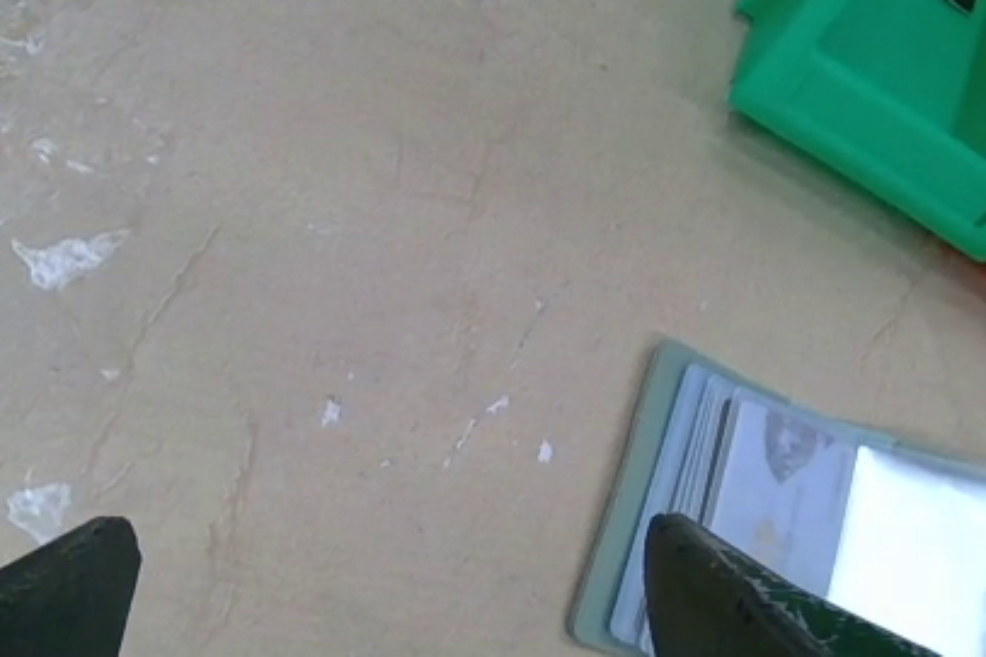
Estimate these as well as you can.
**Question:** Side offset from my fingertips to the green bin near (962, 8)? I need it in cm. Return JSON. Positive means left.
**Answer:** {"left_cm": -22.8}

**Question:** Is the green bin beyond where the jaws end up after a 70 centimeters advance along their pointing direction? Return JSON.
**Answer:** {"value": false}

